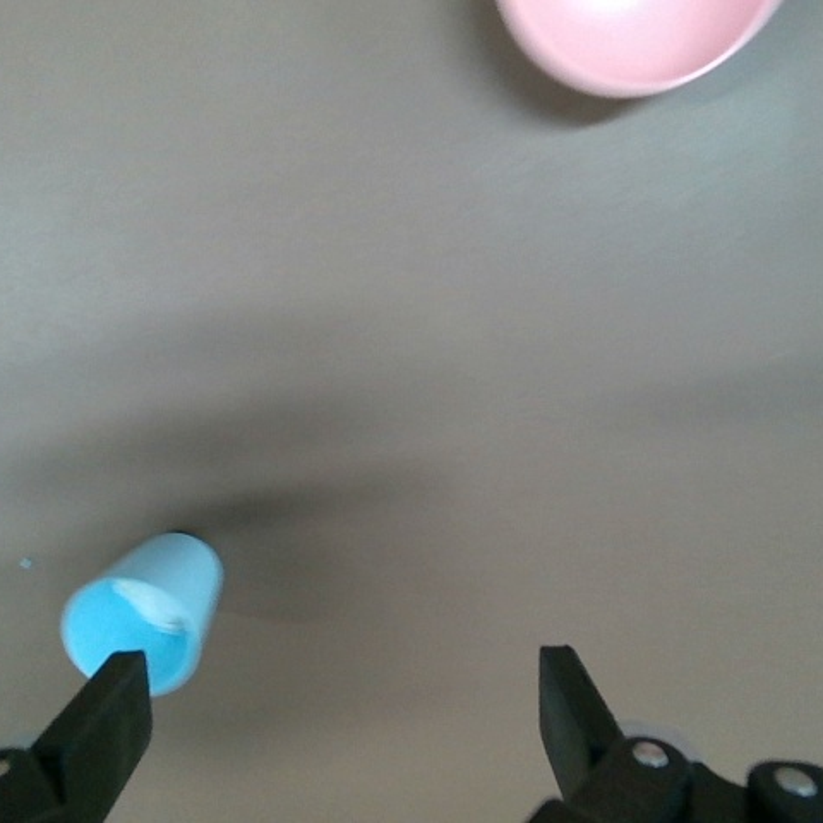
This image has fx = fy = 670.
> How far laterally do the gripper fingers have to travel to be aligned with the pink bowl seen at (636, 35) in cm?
Relative to the jaws, the side-to-side position of the pink bowl seen at (636, 35) is 13.8 centimetres right.
